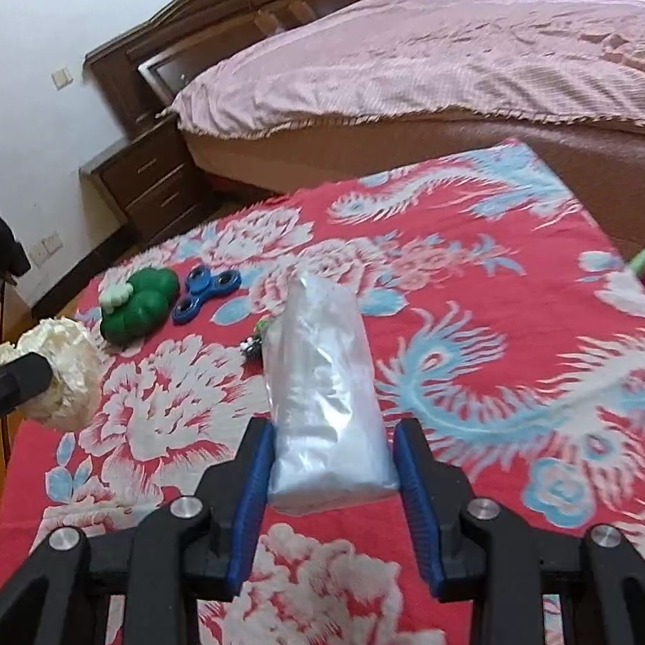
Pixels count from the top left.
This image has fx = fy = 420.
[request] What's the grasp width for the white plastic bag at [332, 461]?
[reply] Approx. 1.2 in.
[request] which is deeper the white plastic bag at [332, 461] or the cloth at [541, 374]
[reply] The cloth.
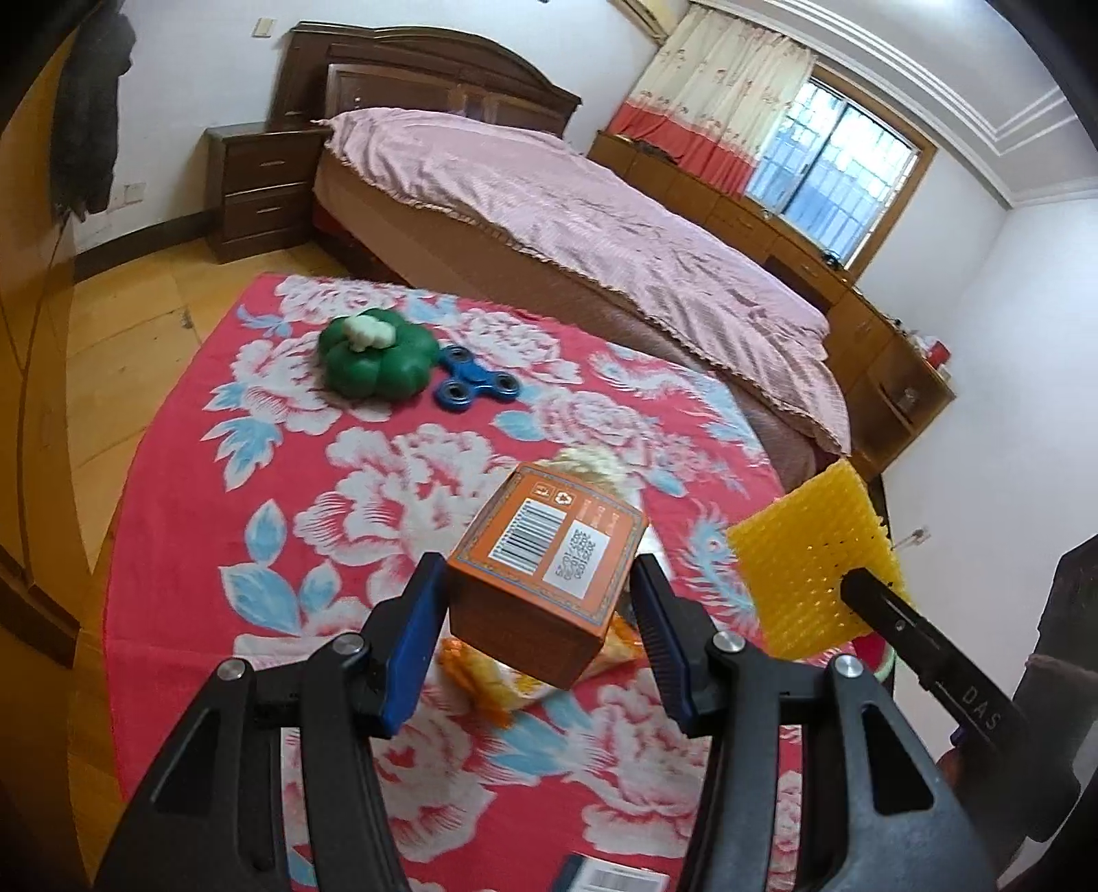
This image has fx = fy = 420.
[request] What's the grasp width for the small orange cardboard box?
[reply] Approx. 1.7 in.
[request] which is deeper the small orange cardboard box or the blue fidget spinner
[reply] The blue fidget spinner.
